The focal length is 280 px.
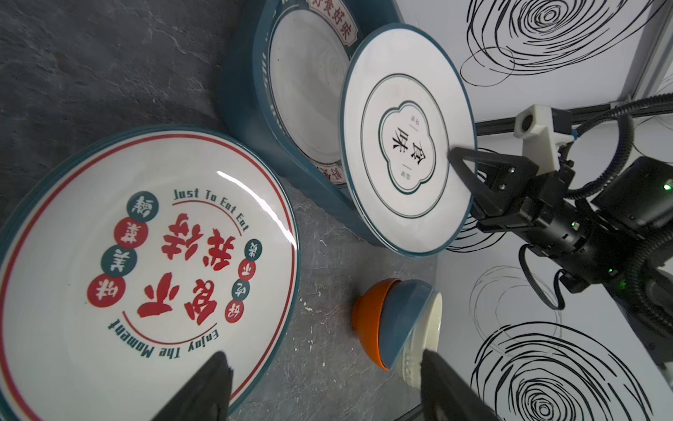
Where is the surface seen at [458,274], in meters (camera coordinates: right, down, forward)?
(0.342, 0.168, 0.796)

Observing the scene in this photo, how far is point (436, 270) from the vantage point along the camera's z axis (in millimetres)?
768

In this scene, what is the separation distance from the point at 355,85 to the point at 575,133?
279mm

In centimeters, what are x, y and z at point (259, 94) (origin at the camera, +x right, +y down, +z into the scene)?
(-4.8, -6.6, 16.6)

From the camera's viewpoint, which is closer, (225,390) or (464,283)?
(225,390)

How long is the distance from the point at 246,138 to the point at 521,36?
67.6cm

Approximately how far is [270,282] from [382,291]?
0.581 feet

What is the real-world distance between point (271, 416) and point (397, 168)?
25.8 centimetres

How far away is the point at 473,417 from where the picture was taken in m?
0.07

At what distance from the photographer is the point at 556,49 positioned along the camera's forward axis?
609mm

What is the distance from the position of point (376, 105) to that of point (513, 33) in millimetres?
561

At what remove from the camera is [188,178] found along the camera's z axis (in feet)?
0.59

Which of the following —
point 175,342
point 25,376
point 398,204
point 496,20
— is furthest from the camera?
point 496,20

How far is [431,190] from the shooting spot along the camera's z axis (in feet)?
0.95

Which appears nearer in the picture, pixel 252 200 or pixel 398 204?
pixel 252 200

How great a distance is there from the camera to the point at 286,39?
0.848 feet

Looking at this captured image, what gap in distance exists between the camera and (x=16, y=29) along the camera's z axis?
0.424 feet

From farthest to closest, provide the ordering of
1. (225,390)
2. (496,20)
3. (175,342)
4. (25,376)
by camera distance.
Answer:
(496,20) → (175,342) → (25,376) → (225,390)

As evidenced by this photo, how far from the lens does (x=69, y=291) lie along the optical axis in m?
0.14

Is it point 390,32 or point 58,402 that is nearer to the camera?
point 58,402

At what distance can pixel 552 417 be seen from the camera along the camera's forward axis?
621 millimetres

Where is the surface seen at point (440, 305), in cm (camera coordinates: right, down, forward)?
(13.9, 12.0, 38.2)

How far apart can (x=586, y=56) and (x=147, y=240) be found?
85.7cm
